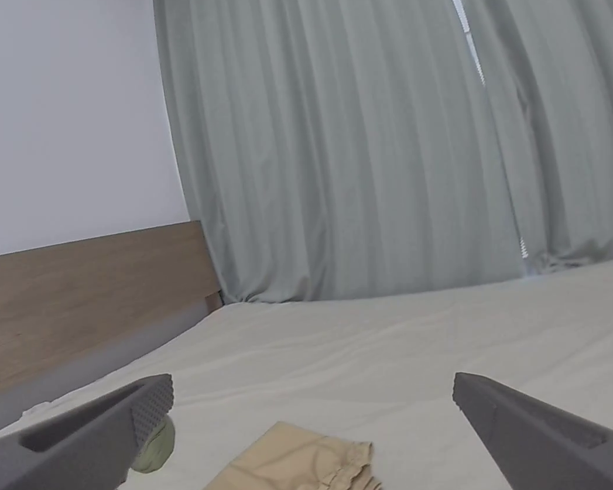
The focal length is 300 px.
(1) Measure the surface at (210, 180) to the surface at (453, 76), straight line. (Unit: meters)
Solution: Around 1.24 metres.
(2) Which object has the greater depth, the surface at (314, 144) or the surface at (210, 180)?
Solution: Farther: the surface at (210, 180)
(3) Camera-wise, the surface at (214, 65) or the surface at (360, 315), which is closer?
Solution: It looks like the surface at (360, 315) is nearer.
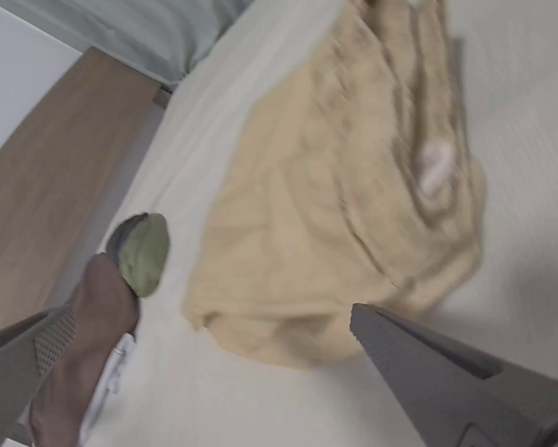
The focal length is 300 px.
(4) Measure the surface at (270, 48) to the surface at (234, 371), straight line. (Unit: meters)
Solution: Around 0.48 metres.
(5) Which object has the greater depth, the surface at (81, 355) or the surface at (158, 364)?
Solution: Farther: the surface at (81, 355)
(6) Camera-wise, the surface at (11, 121) or the surface at (234, 371), which is closer?
Solution: It looks like the surface at (234, 371) is nearer.
